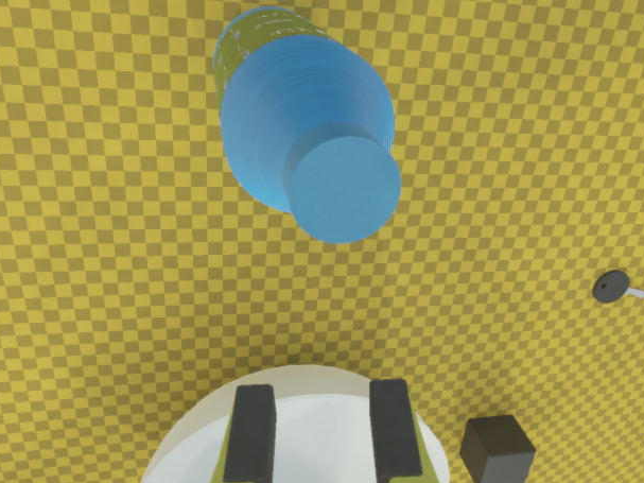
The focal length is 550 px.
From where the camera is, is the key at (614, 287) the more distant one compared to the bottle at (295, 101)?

yes

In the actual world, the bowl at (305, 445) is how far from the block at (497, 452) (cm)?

14.4 centimetres

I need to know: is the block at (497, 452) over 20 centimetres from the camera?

yes

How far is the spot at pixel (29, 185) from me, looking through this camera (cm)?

29.1 centimetres

